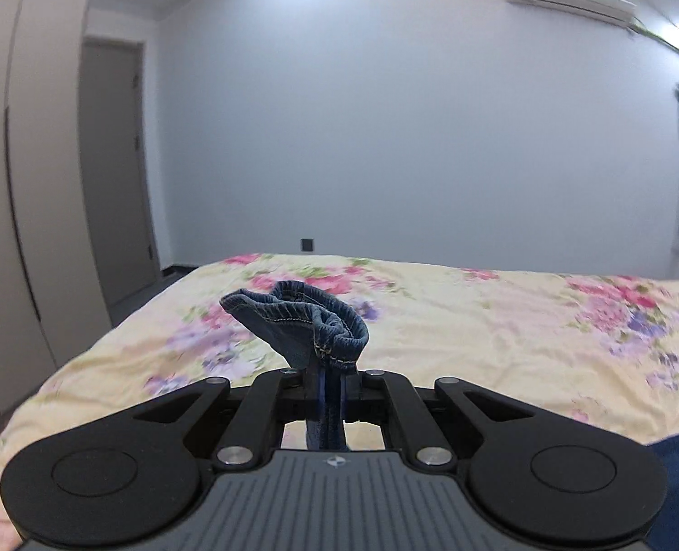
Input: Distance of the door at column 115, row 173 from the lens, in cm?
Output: 200 centimeters
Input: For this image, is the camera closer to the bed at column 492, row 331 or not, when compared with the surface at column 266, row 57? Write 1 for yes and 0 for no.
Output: 1
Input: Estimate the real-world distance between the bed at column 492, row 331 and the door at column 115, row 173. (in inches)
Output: 99 inches
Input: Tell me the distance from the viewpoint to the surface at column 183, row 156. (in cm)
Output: 233 centimeters
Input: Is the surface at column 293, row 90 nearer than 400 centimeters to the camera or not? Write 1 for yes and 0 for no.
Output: 1
